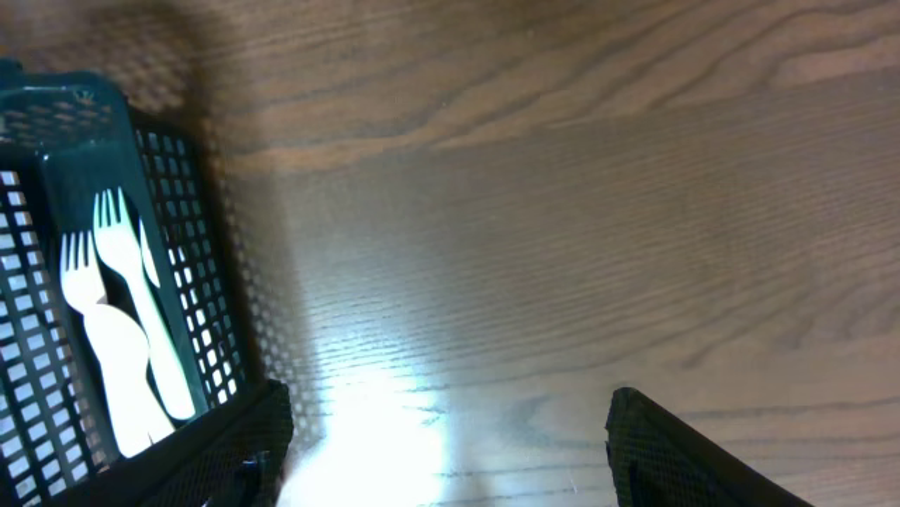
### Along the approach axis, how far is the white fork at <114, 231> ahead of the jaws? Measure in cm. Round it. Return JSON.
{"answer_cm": 19}

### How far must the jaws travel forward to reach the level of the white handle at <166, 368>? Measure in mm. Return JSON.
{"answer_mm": 168}

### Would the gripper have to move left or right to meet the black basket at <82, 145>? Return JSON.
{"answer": "left"}

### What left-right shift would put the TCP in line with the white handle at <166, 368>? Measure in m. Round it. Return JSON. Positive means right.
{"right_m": -0.19}

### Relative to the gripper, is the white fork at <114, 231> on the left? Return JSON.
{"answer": true}

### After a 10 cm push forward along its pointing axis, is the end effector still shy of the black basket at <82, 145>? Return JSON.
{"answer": true}

